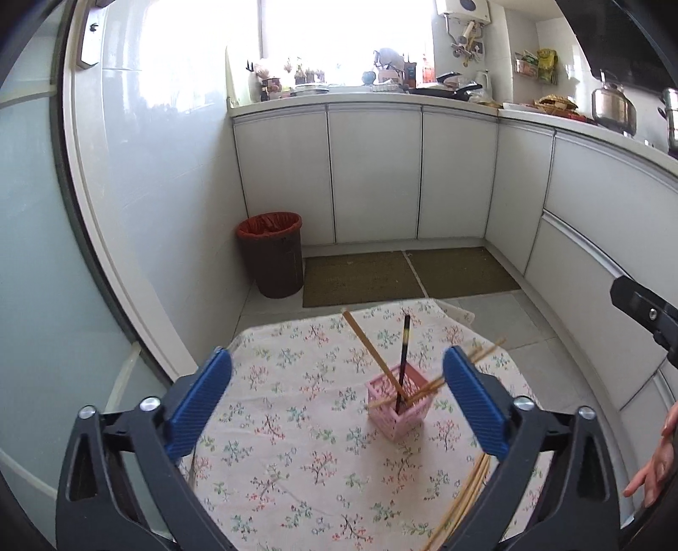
State how much farther from the camera the spot at column 303, row 201 is than the floral tablecloth at column 297, row 458. I need it in centimeters. Reply in plain English.
Subtracting the depth of the floral tablecloth at column 297, row 458 from that of the spot at column 303, row 201 gives 79.9 cm.
What's the distance from my viewpoint to the red liner at column 271, row 224, in centimeters? Reply in plain English.
The z-distance from the camera to the red liner at column 271, row 224 is 108.9 cm.
Which is closer: the spot at column 198, row 421, the spot at column 182, row 143? Reply in plain English.
For the spot at column 198, row 421 versus the spot at column 182, row 143, closer to the camera is the spot at column 198, row 421.
Using depth, how far is the red liner at column 271, row 224 from the floral tablecloth at column 297, row 458, in centimeters? Reply in plain English.
The real-world distance between the red liner at column 271, row 224 and the floral tablecloth at column 297, row 458 is approximately 94.3 cm.
